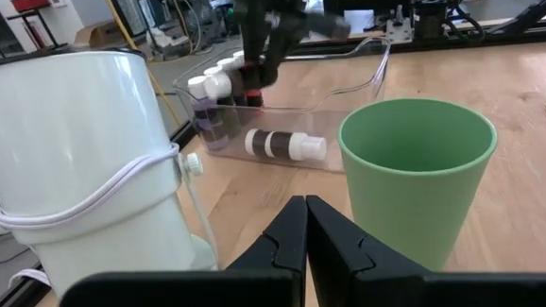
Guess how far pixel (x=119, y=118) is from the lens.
0.175 meters

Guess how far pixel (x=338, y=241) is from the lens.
0.071 meters

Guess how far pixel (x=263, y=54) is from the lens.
0.371 meters

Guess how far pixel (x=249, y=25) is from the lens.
0.349 meters

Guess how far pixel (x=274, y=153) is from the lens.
0.379 meters

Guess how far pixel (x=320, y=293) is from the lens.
0.084 meters

